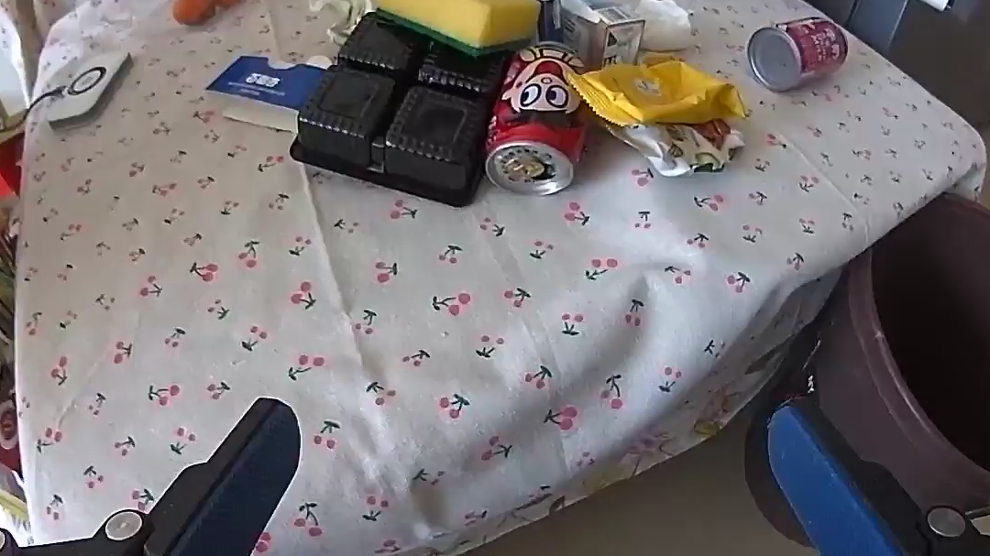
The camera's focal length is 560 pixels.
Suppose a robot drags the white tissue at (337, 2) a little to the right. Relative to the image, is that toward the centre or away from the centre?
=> toward the centre
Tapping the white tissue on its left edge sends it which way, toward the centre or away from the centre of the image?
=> toward the centre
